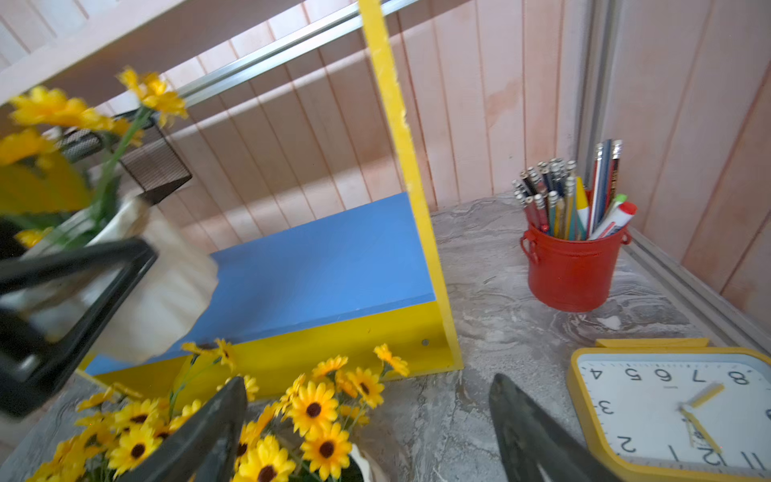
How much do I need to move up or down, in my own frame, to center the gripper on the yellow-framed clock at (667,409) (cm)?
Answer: 14.4 down
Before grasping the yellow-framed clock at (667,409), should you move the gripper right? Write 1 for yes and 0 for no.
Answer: 1
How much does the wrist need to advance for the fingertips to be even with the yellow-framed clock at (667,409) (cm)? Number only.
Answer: 8.9
